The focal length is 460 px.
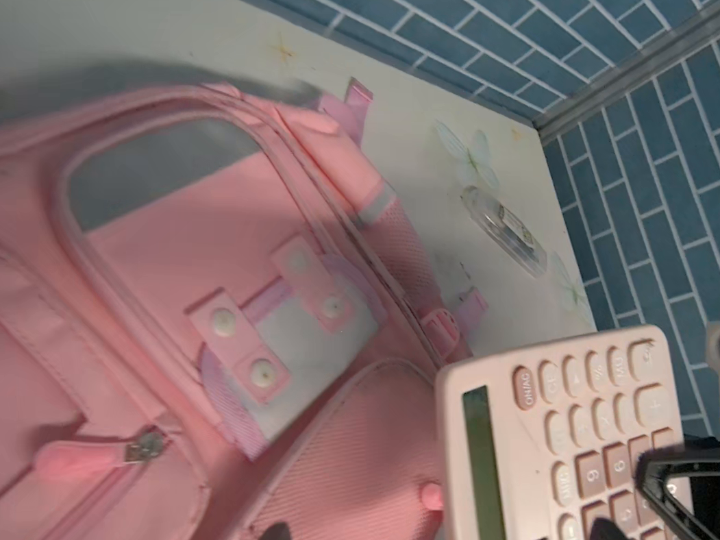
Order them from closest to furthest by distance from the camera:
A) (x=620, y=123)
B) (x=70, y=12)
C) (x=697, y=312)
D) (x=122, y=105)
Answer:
(x=122, y=105), (x=70, y=12), (x=697, y=312), (x=620, y=123)

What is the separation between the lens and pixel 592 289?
70.9cm

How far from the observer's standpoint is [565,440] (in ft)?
0.644

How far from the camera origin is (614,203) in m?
0.681

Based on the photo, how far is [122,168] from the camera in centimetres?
25.7

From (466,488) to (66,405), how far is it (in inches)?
6.77

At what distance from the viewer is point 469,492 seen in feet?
0.617

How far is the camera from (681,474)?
0.671 ft

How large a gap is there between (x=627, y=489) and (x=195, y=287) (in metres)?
0.240

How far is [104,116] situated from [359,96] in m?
0.254

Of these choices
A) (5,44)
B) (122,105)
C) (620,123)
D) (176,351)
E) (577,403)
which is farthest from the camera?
(620,123)

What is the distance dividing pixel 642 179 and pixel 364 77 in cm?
46.1

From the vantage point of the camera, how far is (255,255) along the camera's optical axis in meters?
0.285

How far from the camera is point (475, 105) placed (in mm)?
611

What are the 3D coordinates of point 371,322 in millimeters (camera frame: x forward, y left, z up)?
(310, -10, -34)

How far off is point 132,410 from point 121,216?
0.088 meters

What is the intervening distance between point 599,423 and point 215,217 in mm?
228

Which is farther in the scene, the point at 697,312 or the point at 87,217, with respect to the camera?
the point at 697,312

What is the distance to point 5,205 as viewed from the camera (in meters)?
0.232

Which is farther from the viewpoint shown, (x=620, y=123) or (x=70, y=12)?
(x=620, y=123)

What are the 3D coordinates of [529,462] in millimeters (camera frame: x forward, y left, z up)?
(193, -76, -80)

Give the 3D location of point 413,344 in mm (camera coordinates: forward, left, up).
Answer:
(323, -40, -50)

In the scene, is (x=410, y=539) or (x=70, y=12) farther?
(x=70, y=12)
